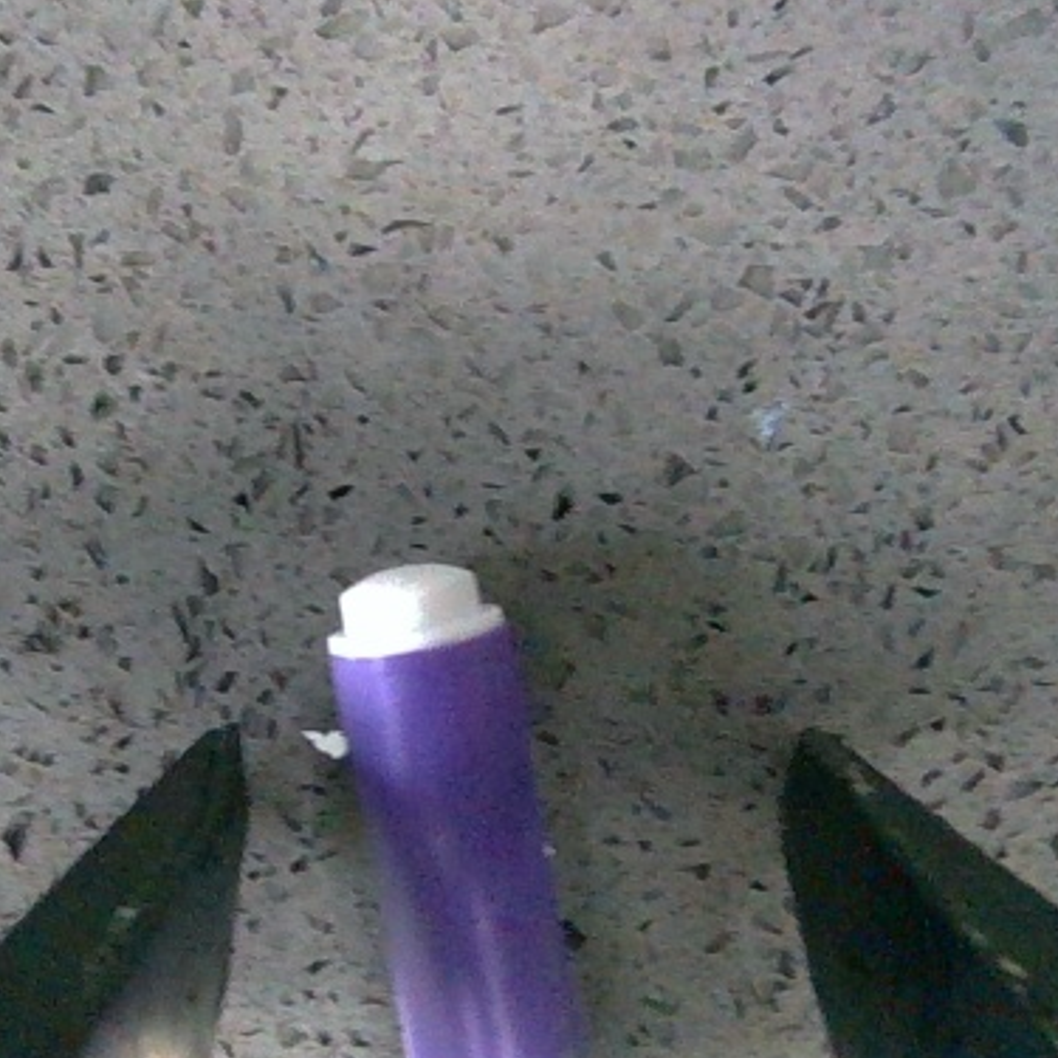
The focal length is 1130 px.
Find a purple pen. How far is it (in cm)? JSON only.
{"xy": [430, 678], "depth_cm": 9.2}
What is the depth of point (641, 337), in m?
0.10
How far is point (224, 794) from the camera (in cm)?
9.3
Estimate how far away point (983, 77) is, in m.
0.10
